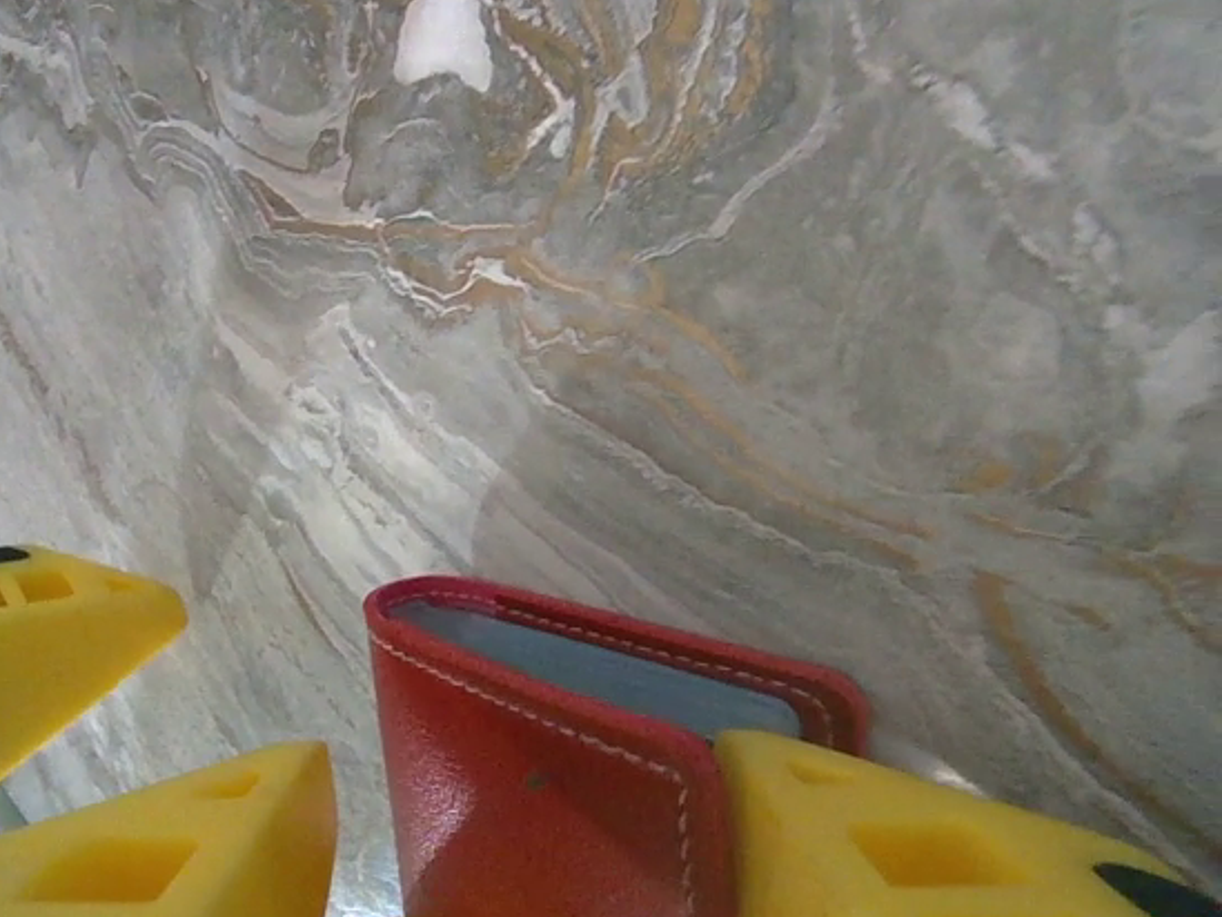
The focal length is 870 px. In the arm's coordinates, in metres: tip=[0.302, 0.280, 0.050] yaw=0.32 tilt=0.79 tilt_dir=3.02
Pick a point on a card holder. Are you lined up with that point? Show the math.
Card holder: pixel (562, 813)
Where the gripper would land if lowered straight down: (556, 758)
Gap right in the picture ≈ 0.000 m
Gap up in the picture ≈ -0.007 m
Picture right, in the arm's axes = (cos(yaw), sin(yaw)) = (cos(0.32), sin(0.32)) = (0.949, 0.315)
Picture up, in the arm's axes = (-sin(yaw), cos(yaw)) = (-0.315, 0.949)
Move = gap right * picture right + gap up * picture up = 0.000 * (0.949, 0.315) + (-0.007) * (-0.315, 0.949) = (0.002, -0.007) m
New position = tip + move = (0.302, 0.280) + (0.002, -0.007) = (0.304, 0.273) m
Distance to move = sqrt(0.002^2 + (-0.007)^2) = 0.007 m
Lined up (within 0.02 m)? 0.007 < 0.02, so yes
